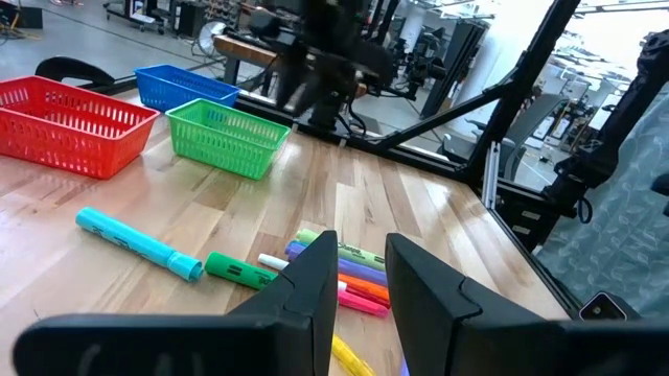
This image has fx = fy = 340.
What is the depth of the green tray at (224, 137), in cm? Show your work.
Physical size ≈ 14.5 cm
Edge pixels: (169, 119), (275, 154)
Size in pixels = √((275 − 169)² + (154 − 119)²) = 112 px
Depth = focal length × physical size ÷ size in pixels = 340 × 14.5 ÷ 112 = 44.0 cm
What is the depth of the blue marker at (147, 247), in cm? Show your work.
Physical size ≈ 12.5 cm
Edge pixels: (78, 213), (201, 274)
Size in pixels = √((201 − 78)² + (274 − 213)²) = 137 px
Depth = focal length × physical size ÷ size in pixels = 340 × 12.5 ÷ 137 = 31.0 cm
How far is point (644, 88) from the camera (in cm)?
66.3
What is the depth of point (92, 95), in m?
0.43
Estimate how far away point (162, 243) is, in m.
0.30
